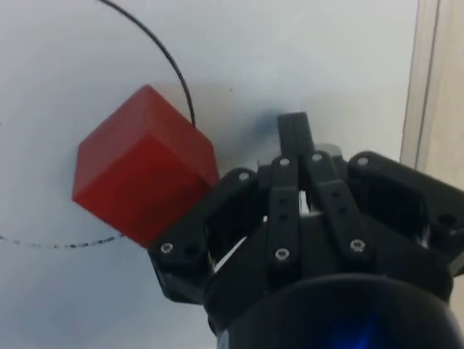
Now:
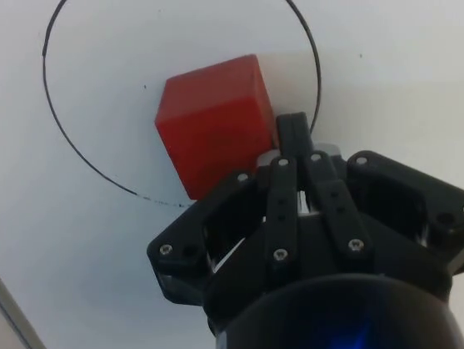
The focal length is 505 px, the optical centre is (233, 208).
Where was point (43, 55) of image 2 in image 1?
out of view
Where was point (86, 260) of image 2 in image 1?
out of view
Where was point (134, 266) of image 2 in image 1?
[8, 314]
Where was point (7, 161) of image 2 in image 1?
out of view
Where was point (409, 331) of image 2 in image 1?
on the gripper
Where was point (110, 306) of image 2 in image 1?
out of view
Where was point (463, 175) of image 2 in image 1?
hidden
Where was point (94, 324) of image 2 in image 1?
out of view
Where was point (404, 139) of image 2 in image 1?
hidden
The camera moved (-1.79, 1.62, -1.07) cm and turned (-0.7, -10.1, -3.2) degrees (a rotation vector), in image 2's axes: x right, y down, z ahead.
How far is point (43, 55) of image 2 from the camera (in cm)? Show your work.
Match in image 1: out of view, so can't triangulate
Depth by eye ≈ 26.8 cm
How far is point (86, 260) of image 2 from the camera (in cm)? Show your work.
Match in image 1: out of view, so can't triangulate
Depth by eye ≈ 36.4 cm
